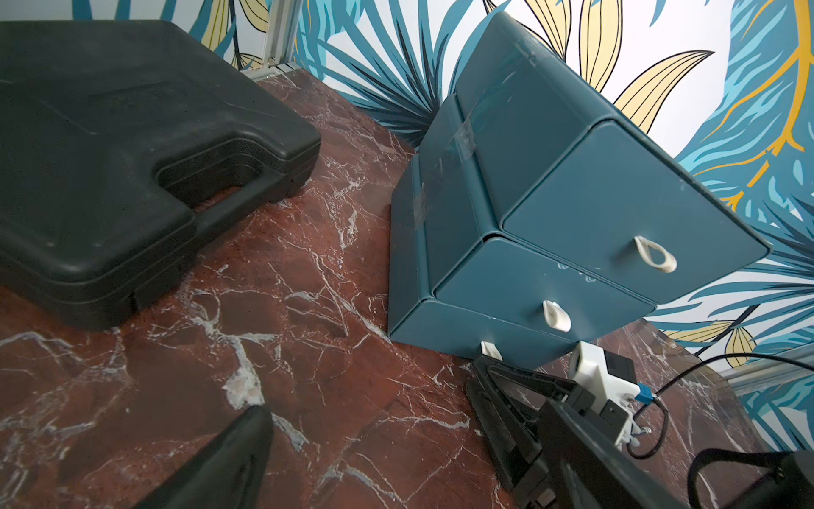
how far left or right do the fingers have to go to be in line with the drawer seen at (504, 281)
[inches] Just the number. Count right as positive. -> 2.7
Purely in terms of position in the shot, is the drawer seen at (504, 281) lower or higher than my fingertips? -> higher
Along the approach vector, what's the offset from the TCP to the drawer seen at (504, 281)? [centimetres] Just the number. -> 10.5
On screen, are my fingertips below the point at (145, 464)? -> no
